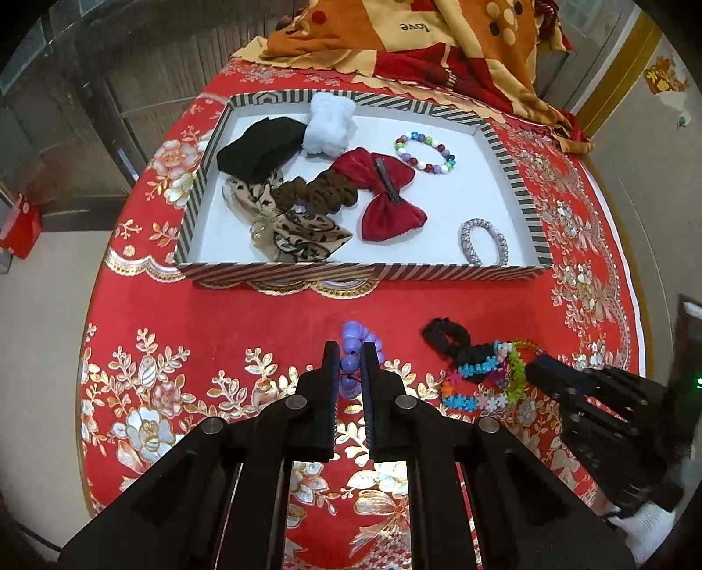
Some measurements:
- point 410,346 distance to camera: 0.202 m
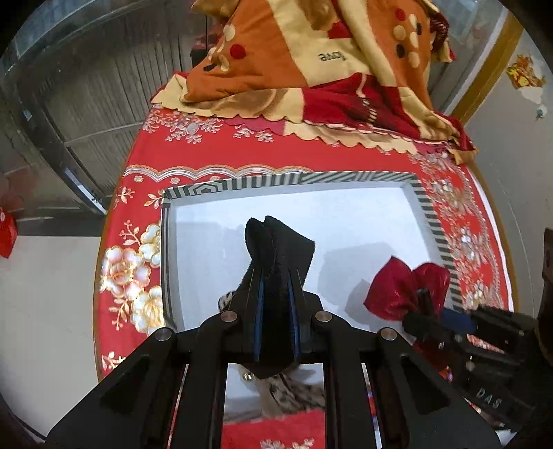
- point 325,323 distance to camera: 0.074 m
